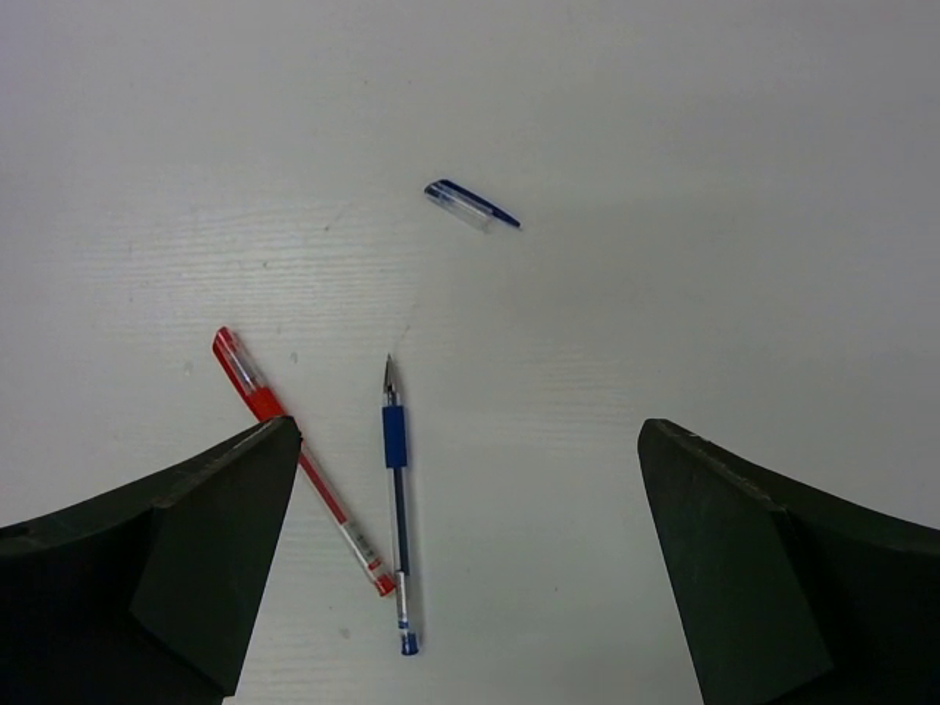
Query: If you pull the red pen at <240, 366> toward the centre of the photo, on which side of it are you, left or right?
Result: Right
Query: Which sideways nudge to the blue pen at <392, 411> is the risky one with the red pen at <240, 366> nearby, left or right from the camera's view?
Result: Left
